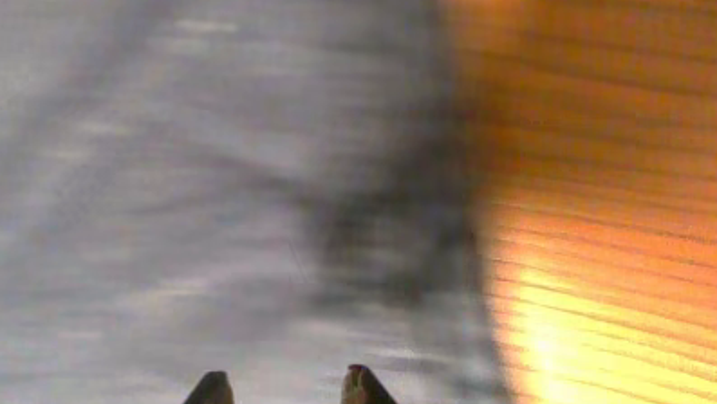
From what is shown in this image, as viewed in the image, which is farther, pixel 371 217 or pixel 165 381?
pixel 165 381

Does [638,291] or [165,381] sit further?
[165,381]

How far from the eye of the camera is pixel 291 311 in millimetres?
138

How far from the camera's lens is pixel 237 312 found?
0.141 meters

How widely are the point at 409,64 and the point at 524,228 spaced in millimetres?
40

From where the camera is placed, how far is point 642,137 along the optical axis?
115mm

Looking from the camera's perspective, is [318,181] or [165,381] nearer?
[318,181]

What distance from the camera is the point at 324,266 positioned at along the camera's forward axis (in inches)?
5.26

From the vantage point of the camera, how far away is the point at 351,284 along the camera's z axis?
13.3cm

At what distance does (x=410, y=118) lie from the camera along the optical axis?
0.400ft

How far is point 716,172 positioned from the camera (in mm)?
114

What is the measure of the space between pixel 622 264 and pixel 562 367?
2.5 centimetres

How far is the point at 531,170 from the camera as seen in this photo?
120 mm

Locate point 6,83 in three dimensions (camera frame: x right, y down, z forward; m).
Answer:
(-0.089, -0.030, 0.138)

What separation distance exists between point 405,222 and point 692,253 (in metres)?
0.054

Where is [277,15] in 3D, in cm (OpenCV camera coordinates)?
(-1.7, -3.9, 12.2)

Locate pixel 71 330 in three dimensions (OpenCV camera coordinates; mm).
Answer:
(-80, 36, 153)

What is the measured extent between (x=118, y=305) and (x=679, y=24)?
13.8 centimetres

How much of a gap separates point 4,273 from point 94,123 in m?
0.055

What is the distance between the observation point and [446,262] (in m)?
0.128

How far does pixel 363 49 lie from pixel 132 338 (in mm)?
96
